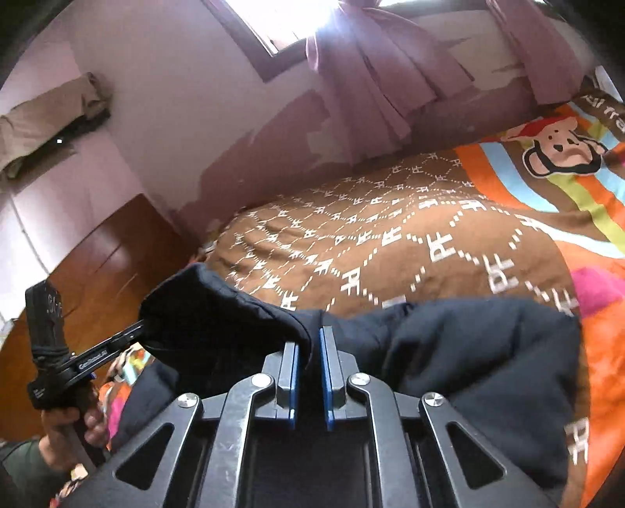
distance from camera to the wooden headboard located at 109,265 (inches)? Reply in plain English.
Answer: The distance between the lens and the wooden headboard located at 109,265 is 30.5 in.
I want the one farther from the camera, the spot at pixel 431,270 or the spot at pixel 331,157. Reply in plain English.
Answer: Looking at the spot at pixel 431,270 and the spot at pixel 331,157, the one further back is the spot at pixel 331,157.
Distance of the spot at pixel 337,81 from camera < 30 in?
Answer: Yes.
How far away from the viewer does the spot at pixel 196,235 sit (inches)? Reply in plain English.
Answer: The range from the camera to the spot at pixel 196,235 is 46.5 in.
